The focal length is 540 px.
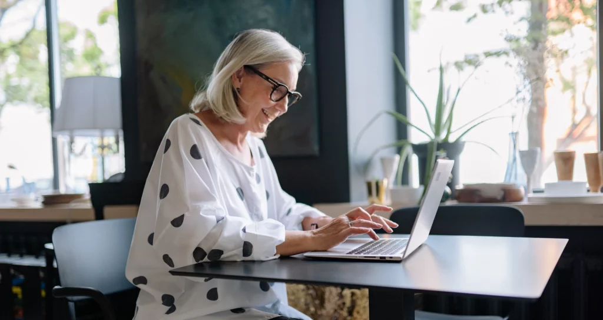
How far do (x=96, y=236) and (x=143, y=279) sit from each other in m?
0.43

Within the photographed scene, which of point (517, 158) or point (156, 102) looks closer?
point (517, 158)

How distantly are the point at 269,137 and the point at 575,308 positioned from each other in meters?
1.41

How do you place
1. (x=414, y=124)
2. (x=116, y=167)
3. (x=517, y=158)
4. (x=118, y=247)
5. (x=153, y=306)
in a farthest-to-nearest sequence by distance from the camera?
(x=116, y=167), (x=414, y=124), (x=517, y=158), (x=118, y=247), (x=153, y=306)

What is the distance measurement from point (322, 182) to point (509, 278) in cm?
148

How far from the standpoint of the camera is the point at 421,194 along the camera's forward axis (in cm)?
218

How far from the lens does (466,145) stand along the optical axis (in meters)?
2.52

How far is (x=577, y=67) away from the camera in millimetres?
2289

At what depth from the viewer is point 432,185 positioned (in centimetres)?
109

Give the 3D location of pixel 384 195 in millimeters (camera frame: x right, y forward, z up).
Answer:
(351, 2258, -151)

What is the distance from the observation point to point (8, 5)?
12.4ft

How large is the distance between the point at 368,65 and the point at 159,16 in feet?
3.59

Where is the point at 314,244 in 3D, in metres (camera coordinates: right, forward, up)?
(0.03, 1.18, -0.19)

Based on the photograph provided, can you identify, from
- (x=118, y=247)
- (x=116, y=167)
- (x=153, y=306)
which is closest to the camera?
(x=153, y=306)

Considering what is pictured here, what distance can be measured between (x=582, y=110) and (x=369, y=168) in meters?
0.94

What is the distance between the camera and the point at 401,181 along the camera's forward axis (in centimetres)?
266

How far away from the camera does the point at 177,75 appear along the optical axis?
8.71 ft

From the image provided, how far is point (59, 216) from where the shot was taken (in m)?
2.88

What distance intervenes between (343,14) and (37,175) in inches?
102

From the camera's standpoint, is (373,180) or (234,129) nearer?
(234,129)

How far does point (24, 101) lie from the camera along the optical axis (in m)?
3.74

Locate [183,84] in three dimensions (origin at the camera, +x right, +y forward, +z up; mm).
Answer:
(-581, 2641, 371)

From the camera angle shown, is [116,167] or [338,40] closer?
[338,40]
